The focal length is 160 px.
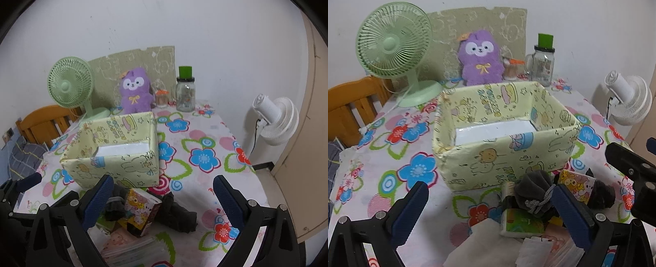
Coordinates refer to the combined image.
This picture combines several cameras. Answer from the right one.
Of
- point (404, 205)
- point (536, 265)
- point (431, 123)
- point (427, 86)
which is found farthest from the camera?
point (427, 86)

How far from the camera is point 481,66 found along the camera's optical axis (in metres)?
0.446

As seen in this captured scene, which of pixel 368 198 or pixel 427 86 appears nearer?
pixel 368 198

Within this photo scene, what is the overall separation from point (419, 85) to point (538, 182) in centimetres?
50.6

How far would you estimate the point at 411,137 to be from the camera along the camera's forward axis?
0.319 m

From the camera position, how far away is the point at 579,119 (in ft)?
1.189

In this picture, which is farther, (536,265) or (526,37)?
(526,37)

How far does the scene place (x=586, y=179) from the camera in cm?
16.7

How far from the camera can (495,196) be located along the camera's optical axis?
0.216m

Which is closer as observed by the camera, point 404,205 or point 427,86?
point 404,205

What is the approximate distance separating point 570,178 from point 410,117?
0.402m

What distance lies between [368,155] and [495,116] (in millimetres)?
309

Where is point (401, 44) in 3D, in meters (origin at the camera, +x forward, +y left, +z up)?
(0.279, 0.214, 0.216)

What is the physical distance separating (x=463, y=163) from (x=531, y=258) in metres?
0.135

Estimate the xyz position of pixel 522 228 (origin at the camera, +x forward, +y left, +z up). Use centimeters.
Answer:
(14.8, -3.5, -10.7)

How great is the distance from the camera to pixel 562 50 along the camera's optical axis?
0.553m

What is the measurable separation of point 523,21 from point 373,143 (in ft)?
2.087

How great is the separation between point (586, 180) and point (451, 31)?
585 millimetres

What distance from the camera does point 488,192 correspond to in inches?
8.68

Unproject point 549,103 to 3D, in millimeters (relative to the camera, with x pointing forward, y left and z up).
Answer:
(253, -101, 52)

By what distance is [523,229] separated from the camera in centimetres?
14.8

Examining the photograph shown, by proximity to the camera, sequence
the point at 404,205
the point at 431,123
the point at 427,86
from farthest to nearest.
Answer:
the point at 427,86, the point at 431,123, the point at 404,205

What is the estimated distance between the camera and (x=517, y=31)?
0.491 m
